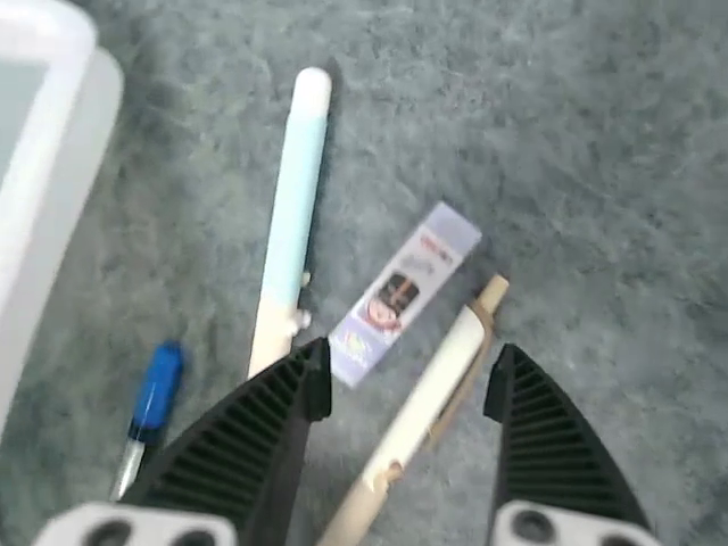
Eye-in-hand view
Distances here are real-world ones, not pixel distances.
Please give distance of pixel (562,491) from pixel (393,320). 90 millimetres.
Please give distance of pixel (286,478) from pixel (575,410). 59 millimetres.
Please give distance of pixel (431,256) from pixel (481,295). 20 millimetres.
Does the gap between the lens and pixel (575,410) exceed 59 millimetres? Answer yes or no. Yes.
Please report the distance between the lens and pixel (431,256). 165 millimetres.
I'd like the distance from the camera to pixel (286,478). 99 millimetres.
Please report the distance between the lens and pixel (348,129). 165 millimetres.
How far back from the lens is pixel (562,491)? 83 millimetres.
